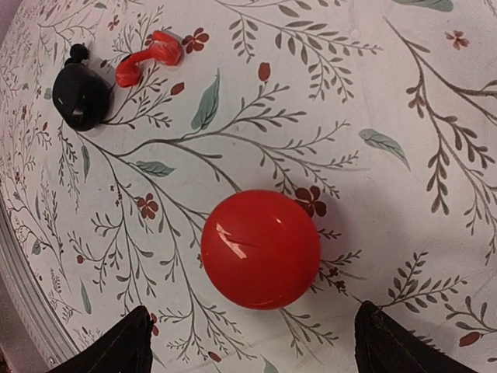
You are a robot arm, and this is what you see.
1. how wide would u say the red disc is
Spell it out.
Five centimetres.
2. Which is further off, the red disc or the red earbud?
The red earbud.
